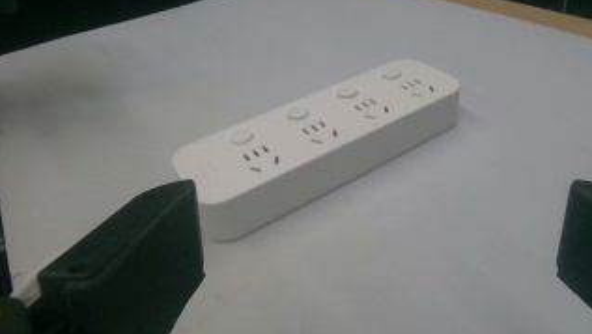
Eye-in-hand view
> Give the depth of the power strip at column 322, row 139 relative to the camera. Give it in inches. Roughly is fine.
10 in.
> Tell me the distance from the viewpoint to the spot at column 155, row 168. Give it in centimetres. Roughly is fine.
31 cm.
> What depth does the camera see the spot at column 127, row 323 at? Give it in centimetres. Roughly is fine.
7 cm.
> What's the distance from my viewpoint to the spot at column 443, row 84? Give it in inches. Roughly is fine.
11 in.
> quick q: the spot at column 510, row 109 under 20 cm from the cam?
No.
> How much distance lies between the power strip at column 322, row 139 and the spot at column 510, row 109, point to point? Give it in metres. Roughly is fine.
0.17 m.
